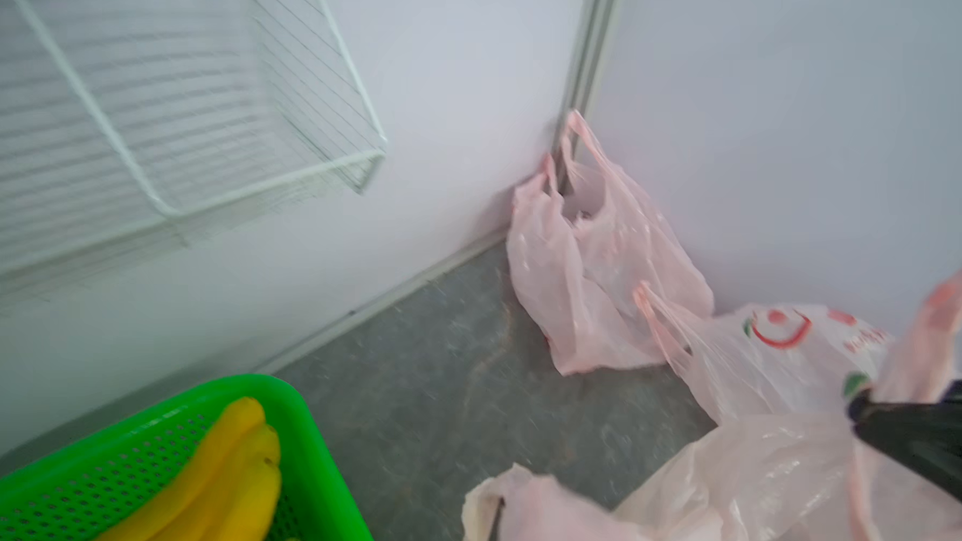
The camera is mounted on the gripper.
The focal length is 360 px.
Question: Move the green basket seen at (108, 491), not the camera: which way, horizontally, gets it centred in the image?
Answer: Right

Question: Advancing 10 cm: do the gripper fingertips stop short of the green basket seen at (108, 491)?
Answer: Yes

